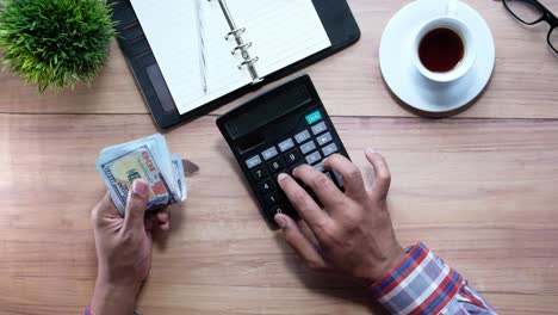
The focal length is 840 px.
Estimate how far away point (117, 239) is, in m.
0.98
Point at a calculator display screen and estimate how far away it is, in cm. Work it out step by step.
Location: (268, 110)
Edges: (228, 130), (309, 91)
Size in the image = √((309 - 228)² + (130 - 91)²) = 90 px
Actual size ≈ 10.6 cm
Distance = focal length × actual size / size in the image = 840 × 10.6 / 90 = 98.9 cm
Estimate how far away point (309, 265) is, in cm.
98.6
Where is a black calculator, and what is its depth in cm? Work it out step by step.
Location: (280, 140)
Edges: (267, 220), (303, 75)
Size in the image = √((303 - 267)² + (220 - 75)²) = 149 px
Actual size ≈ 17.6 cm
Distance = focal length × actual size / size in the image = 840 × 17.6 / 149 = 99.2 cm
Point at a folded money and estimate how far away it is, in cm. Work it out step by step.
Location: (144, 168)
Edges: (97, 161), (185, 181)
Size in the image = √((185 - 97)² + (181 - 161)²) = 90 px
Actual size ≈ 10.4 cm
Distance = focal length × actual size / size in the image = 840 × 10.4 / 90 = 97.1 cm
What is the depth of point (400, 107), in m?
1.01
